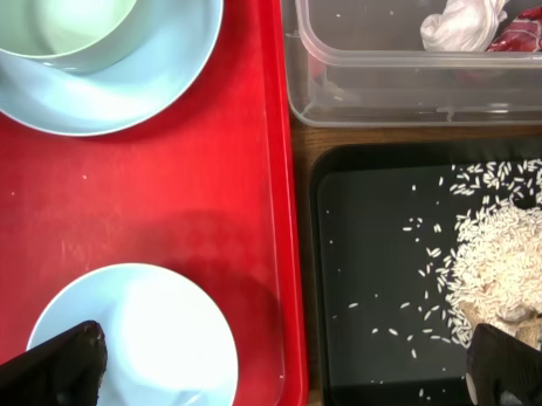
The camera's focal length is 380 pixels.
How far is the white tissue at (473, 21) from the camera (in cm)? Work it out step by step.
Real size ≈ 5.0 cm
Edge pixels: (423, 21), (501, 21)
Apparent size = 501 - 423 = 78 px
Distance = focal length × real size / apparent size = 380 × 5.0 / 78 = 24.4 cm
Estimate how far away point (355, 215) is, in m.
0.264
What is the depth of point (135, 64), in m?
0.271
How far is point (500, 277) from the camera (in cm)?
25.6
